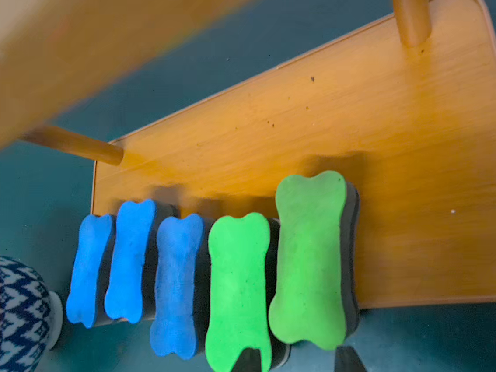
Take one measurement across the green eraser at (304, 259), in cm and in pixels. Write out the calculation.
Actual span ≈ 3.2 cm
Edge pixels: (278, 259), (352, 260)
Apparent span = √((352 - 278)² + (260 - 259)²) = 74 px
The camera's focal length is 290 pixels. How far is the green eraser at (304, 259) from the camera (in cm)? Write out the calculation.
Depth = focal length · actual span / apparent span = 290 · 3.2 / 74 = 12.5 cm
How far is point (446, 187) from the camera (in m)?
0.138
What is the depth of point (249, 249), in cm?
14.2
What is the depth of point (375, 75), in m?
0.164
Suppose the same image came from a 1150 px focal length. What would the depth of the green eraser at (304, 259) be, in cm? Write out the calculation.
Depth = focal length · actual span / apparent span = 1150 · 3.2 / 74 = 49.7 cm
